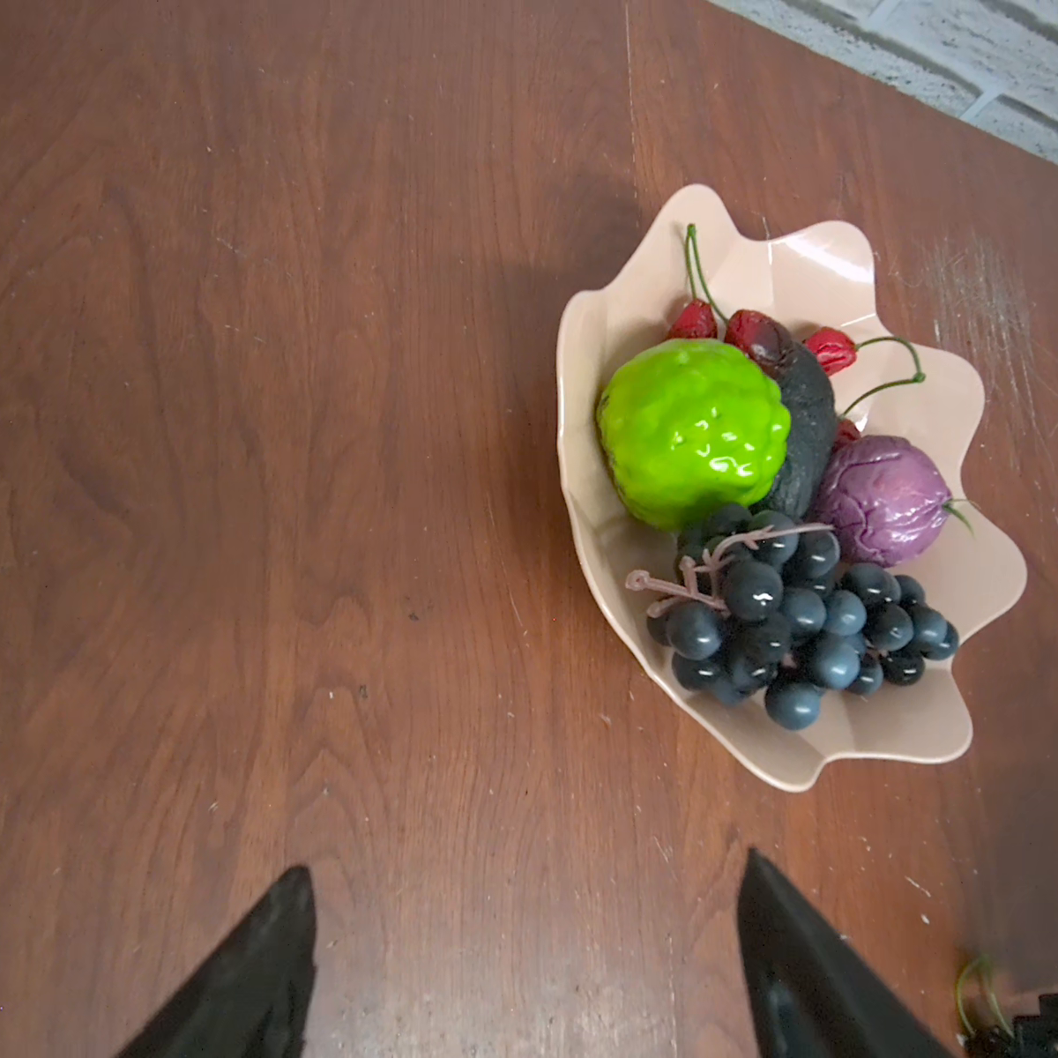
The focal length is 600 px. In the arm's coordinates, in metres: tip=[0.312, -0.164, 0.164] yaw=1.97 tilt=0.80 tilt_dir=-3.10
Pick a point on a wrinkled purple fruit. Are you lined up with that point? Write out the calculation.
Wrinkled purple fruit: pixel (883, 494)
Spot straight below the gripper: (391, 793)
Gap right in the image: about 0.209 m
Gap up in the image: about 0.120 m
Image right, in the arm's axes = (cos(yaw), sin(yaw)) = (cos(1.97), sin(1.97)) = (-0.389, 0.921)
Image up, in the arm's axes = (-sin(yaw), cos(yaw)) = (-0.921, -0.389)
Move = gap right * image right + gap up * image up = 0.209 * (-0.389, 0.921) + 0.120 * (-0.921, -0.389) = (-0.192, 0.146) m
Goal = tip + move = (0.312, -0.164) + (-0.192, 0.146) = (0.120, -0.018) m
Length of the move = sqrt((-0.192)^2 + 0.146^2) = 0.241 m
Lined up (within 0.02 m)? 0.241 >= 0.02, so no
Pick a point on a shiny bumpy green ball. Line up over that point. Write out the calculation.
Shiny bumpy green ball: pixel (696, 420)
Spot straight below the gripper: (391, 793)
Gap right in the image: about 0.102 m
Gap up in the image: about 0.134 m
Image right, in the arm's axes = (cos(yaw), sin(yaw)) = (cos(1.97), sin(1.97)) = (-0.389, 0.921)
Image up, in the arm's axes = (-sin(yaw), cos(yaw)) = (-0.921, -0.389)
Move = gap right * image right + gap up * image up = 0.102 * (-0.389, 0.921) + 0.134 * (-0.921, -0.389) = (-0.163, 0.042) m
Goal = tip + move = (0.312, -0.164) + (-0.163, 0.042) = (0.149, -0.122) m
Length of the move = sqrt((-0.163)^2 + 0.042^2) = 0.168 m
Lined up before moving (within 0.02 m)? 0.168 >= 0.02, so no
